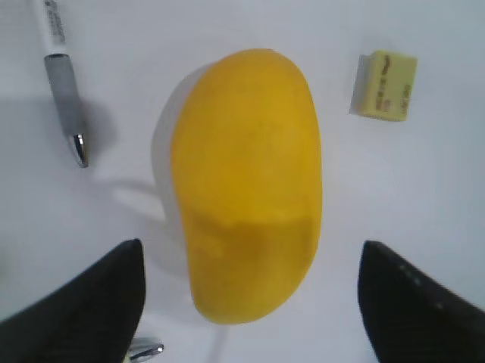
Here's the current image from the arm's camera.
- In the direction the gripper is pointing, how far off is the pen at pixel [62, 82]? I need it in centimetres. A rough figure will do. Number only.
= 8
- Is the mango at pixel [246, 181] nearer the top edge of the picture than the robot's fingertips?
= Yes
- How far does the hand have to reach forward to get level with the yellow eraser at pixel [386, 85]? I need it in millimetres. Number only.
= 87
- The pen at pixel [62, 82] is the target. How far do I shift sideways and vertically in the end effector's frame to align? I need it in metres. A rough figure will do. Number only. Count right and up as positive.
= [-0.09, 0.05]
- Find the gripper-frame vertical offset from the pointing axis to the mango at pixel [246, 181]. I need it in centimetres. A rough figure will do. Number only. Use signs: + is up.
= 2
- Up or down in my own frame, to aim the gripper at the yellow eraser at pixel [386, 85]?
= up
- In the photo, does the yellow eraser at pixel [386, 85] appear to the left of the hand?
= No
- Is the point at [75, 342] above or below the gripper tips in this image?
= Below
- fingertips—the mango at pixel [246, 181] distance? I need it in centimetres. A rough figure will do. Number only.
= 4
